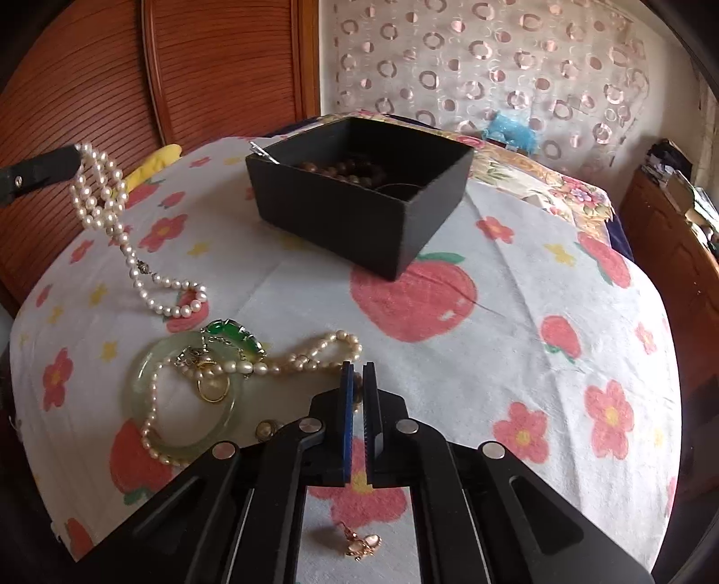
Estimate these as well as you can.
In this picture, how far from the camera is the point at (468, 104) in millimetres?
1422 mm
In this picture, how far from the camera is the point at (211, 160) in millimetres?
310 mm
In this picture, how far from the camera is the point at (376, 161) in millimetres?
240 mm
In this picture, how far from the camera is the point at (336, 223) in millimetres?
159 mm
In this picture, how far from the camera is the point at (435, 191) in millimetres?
146 mm
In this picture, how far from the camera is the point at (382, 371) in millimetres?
132 mm
